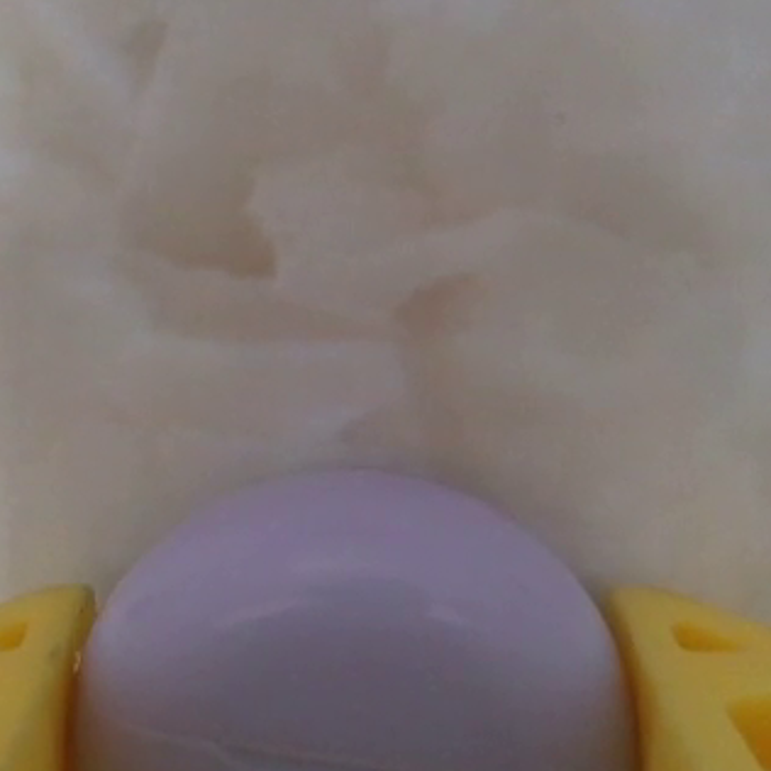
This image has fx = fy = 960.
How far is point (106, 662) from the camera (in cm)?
7.8
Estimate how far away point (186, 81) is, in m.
0.085
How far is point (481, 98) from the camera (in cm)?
8.4
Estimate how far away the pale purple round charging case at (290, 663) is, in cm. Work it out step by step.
Actual span ≈ 4.4 cm
Edge pixels: (86, 663), (618, 663)
Span in the image = 618 - 86 = 532 px
Distance = focal length · actual span / span in the image = 960 · 4.4 / 532 = 7.9 cm
